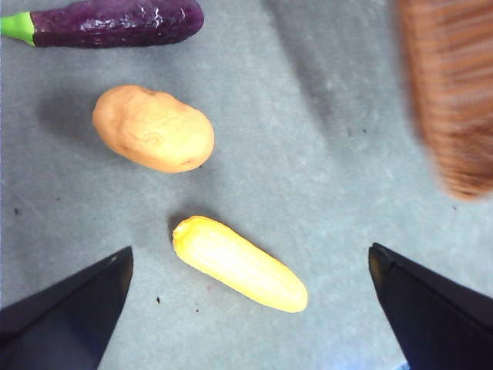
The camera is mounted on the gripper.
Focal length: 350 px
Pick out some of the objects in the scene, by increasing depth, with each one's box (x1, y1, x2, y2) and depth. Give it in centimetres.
- brown potato: [92, 85, 214, 173]; 26.2 cm
- yellow zucchini: [173, 216, 307, 313]; 27.4 cm
- purple eggplant: [1, 0, 204, 48]; 28.8 cm

